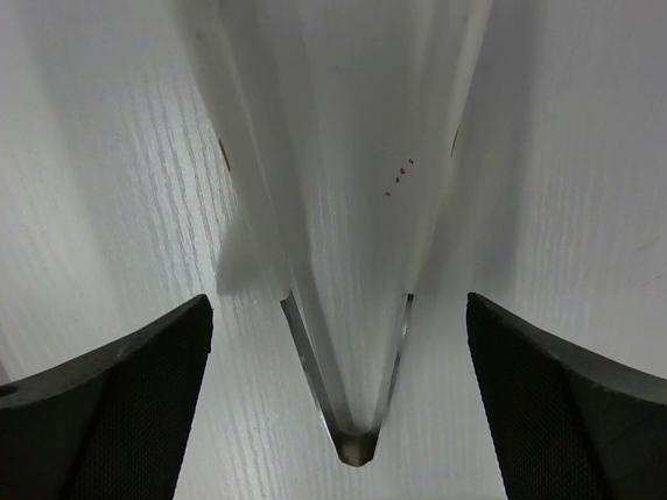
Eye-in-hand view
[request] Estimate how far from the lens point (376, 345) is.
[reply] 6.4 inches
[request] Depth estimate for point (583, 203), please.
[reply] 5.5 inches
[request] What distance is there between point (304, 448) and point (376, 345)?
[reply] 2.3 inches
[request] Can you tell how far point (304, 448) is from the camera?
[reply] 7.3 inches
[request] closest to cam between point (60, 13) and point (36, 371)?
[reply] point (60, 13)
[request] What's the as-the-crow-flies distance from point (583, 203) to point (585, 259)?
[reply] 0.8 inches
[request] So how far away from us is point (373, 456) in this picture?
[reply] 7.3 inches
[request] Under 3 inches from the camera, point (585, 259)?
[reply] no
